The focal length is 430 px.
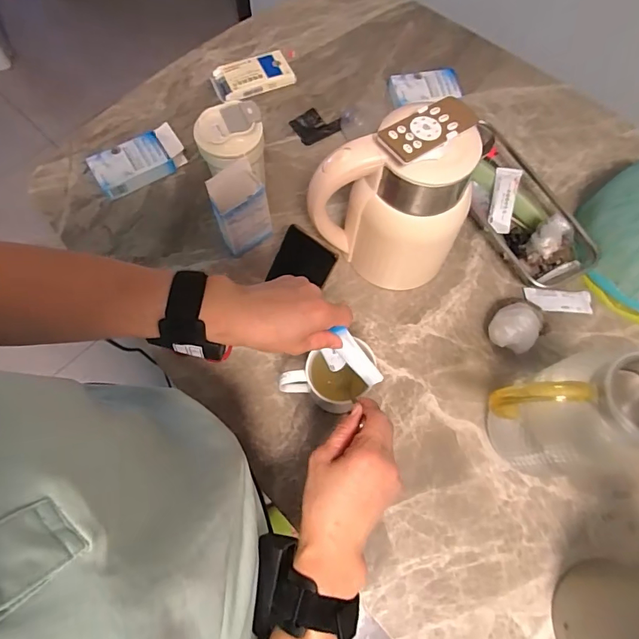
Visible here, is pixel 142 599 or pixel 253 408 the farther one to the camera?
pixel 253 408

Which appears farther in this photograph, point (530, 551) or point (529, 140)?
point (529, 140)

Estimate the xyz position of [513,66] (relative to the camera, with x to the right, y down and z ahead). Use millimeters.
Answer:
(366, -477, 805)

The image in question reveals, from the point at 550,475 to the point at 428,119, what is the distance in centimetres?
43.6

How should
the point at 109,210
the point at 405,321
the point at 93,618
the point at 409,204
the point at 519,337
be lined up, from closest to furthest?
the point at 93,618 < the point at 409,204 < the point at 519,337 < the point at 405,321 < the point at 109,210

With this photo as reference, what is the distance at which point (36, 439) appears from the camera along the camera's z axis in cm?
19.2

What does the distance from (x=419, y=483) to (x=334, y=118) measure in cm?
60.7

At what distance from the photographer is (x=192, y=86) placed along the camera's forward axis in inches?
30.04

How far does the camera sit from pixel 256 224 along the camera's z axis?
0.61m

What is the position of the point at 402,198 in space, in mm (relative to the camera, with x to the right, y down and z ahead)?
(92, -133, 472)

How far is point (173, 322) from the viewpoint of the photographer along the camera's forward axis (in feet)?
1.09

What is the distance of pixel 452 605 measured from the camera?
487 millimetres

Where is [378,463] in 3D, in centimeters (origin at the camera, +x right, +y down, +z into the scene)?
(4.6, 11.1, 33.0)

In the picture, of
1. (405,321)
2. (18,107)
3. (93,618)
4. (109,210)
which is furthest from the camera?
(18,107)

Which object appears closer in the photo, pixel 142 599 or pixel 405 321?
pixel 142 599

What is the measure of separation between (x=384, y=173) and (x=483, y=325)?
0.27 meters

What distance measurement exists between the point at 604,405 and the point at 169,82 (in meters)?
0.83

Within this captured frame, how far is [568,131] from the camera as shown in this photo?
742 millimetres

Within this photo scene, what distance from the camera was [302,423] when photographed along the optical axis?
558 mm

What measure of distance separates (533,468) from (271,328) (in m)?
0.39

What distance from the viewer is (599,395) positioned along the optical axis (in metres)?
0.38

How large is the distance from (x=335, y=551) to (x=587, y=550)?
14.73 inches

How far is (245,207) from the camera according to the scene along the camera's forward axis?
561mm
